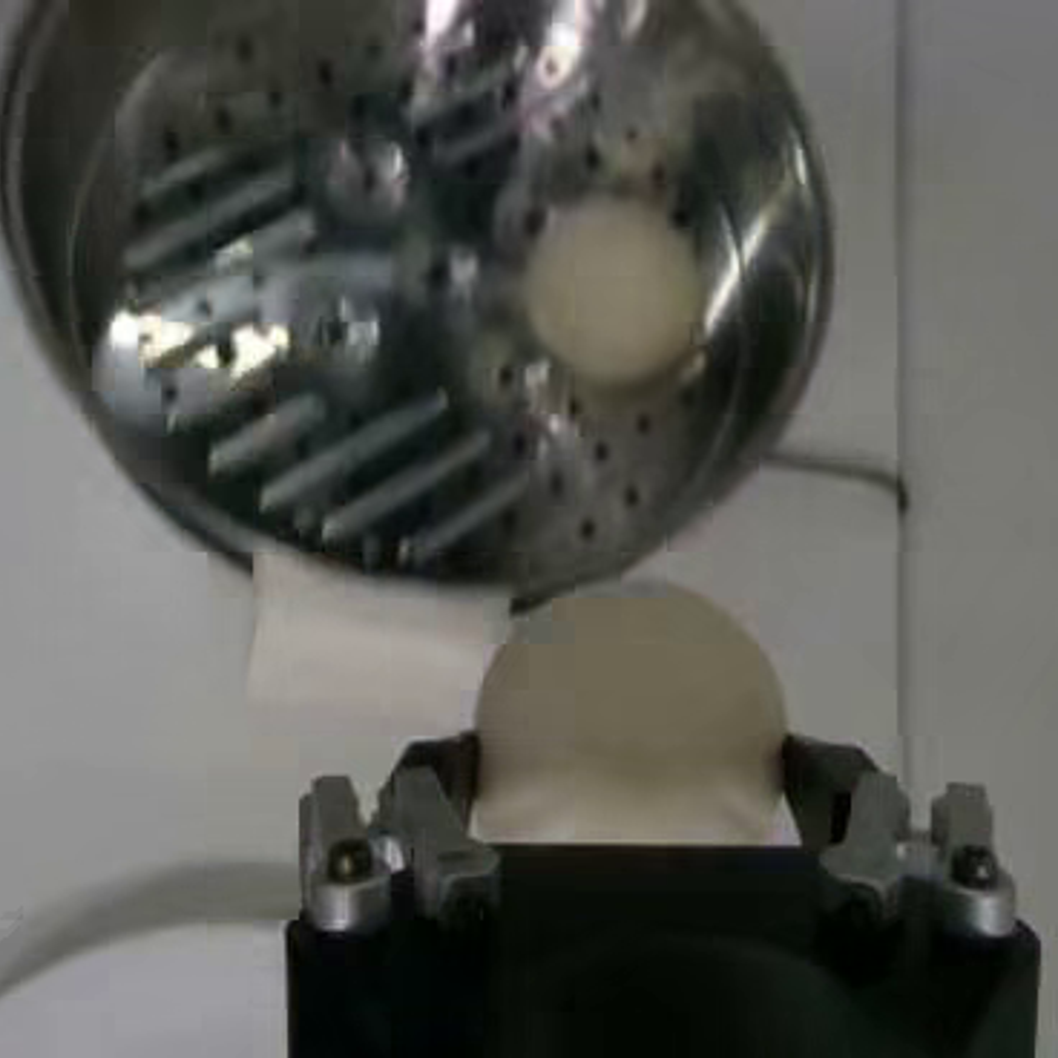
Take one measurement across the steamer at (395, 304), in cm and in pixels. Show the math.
True size ~ 28.7 cm
Edge pixels: (27, 304), (832, 304)
Size in pixels = 832 - 27 = 805 px
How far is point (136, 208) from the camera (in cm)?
37.5
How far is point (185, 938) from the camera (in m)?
0.437
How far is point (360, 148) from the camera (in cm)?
40.1
